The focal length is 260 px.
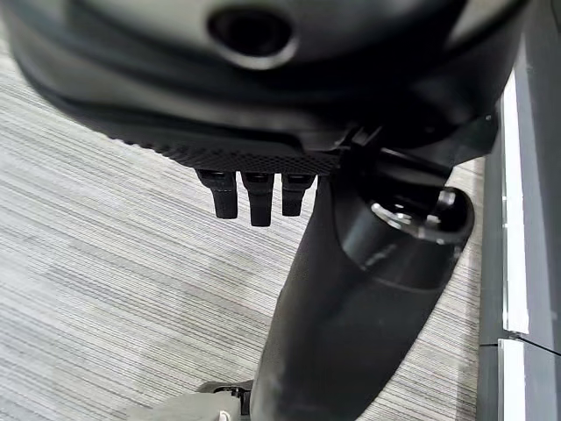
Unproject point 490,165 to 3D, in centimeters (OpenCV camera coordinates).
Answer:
(62.7, -17.5, 84.9)

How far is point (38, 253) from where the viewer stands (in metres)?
0.54

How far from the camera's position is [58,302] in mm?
521

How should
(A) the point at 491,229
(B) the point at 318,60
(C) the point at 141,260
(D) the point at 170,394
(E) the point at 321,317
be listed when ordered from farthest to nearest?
(A) the point at 491,229 → (C) the point at 141,260 → (D) the point at 170,394 → (E) the point at 321,317 → (B) the point at 318,60

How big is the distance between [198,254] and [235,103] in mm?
607

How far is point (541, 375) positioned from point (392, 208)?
700 millimetres

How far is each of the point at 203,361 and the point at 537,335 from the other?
0.68 meters

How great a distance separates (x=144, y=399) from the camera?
49.5 centimetres

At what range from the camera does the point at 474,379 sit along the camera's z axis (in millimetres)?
633

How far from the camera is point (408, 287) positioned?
0.201 ft

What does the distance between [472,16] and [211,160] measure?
65mm

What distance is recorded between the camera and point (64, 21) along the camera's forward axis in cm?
4.1

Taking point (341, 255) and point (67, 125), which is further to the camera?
point (67, 125)

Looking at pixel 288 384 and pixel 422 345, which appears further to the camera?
pixel 422 345

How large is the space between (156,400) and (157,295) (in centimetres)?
19.3

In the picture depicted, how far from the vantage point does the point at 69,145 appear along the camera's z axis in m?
0.64

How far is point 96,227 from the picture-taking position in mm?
587

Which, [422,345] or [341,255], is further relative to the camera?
[422,345]

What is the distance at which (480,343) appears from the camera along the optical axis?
26.04 inches

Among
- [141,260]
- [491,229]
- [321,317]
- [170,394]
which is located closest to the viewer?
[321,317]

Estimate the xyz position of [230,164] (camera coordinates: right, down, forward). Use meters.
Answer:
(-0.019, -0.017, 0.081)

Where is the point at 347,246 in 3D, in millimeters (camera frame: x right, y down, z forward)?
(13, 6, 63)

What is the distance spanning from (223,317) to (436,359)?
0.51m
